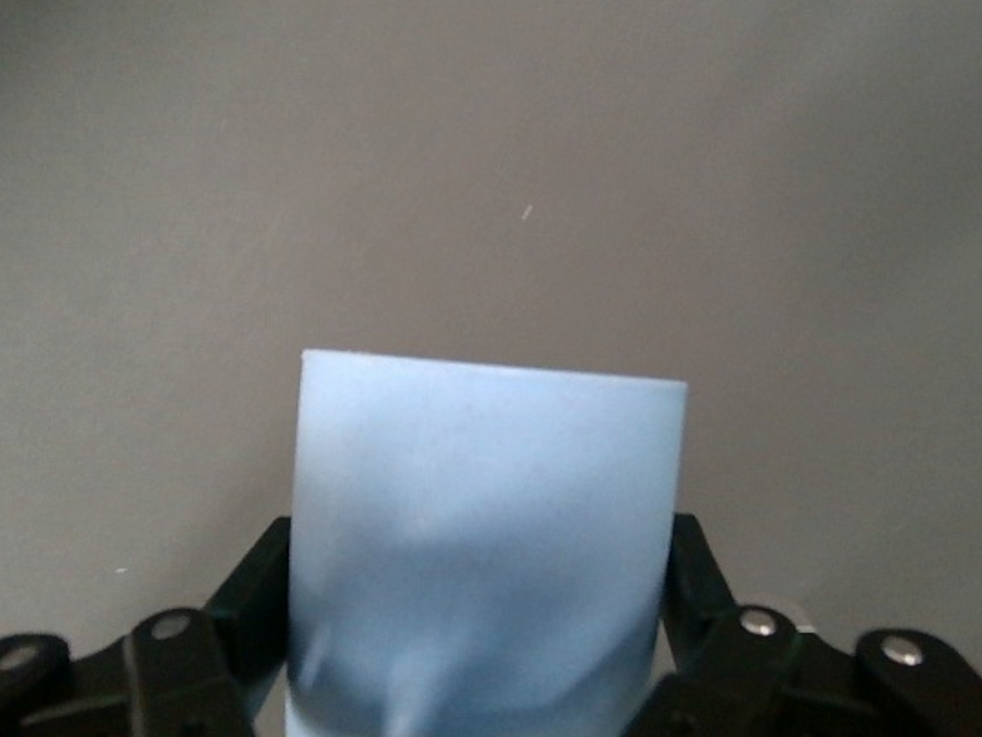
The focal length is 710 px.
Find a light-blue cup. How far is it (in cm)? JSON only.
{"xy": [481, 507], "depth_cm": 11.9}
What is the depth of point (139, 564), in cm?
54.1
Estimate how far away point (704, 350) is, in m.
0.474
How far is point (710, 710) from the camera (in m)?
0.084
